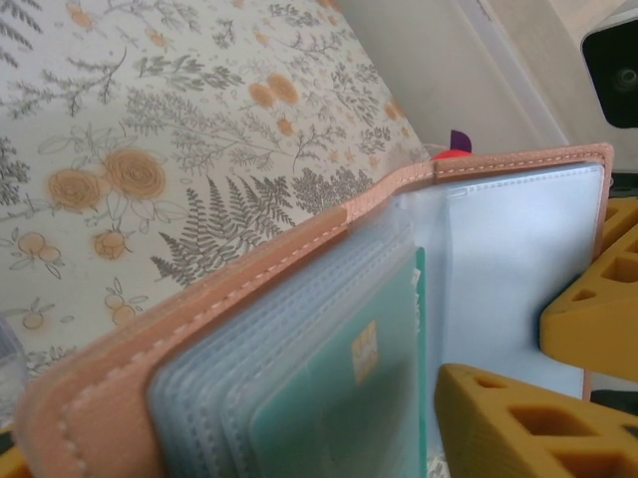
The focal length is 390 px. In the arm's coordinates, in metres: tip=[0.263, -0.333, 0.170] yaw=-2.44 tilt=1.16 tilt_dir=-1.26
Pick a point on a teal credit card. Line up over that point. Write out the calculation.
Teal credit card: at (329, 398)
Going straight down, the gripper lands at: (322, 385)
Gap right in the image: about -0.016 m
Gap up in the image: about -0.007 m
Image right, in the arm's axes = (cos(yaw), sin(yaw)) = (cos(-2.44), sin(-2.44)) = (-0.764, -0.645)
Image up, in the arm's axes = (-sin(yaw), cos(yaw)) = (0.645, -0.764)
Move = gap right * image right + gap up * image up = -0.016 * (-0.764, -0.645) + (-0.007) * (0.645, -0.764) = (0.008, 0.016) m
New position = tip + move = (0.263, -0.333) + (0.008, 0.016) = (0.271, -0.317) m
Length of the move = sqrt(0.008^2 + 0.016^2) = 0.018 m
Lined up to begin with (within 0.02 m)? 0.018 < 0.02, so yes
